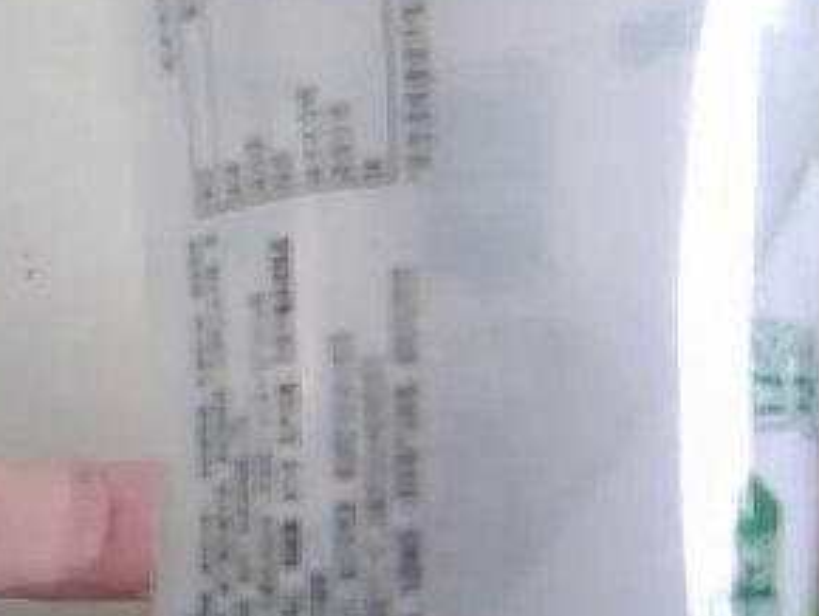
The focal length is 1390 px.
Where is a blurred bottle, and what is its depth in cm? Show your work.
Position in the image: (450, 490)
Endpoints: (163, 452), (751, 462)
Apparent size = √((751 − 163)² + (462 − 452)²) = 588 px
Actual size ≈ 4.6 cm
Distance from the camera = focal length × actual size ÷ apparent size = 1390 × 4.6 ÷ 588 = 10.9 cm
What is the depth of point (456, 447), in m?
0.10
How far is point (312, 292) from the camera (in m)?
0.10
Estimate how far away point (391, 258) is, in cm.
10.4
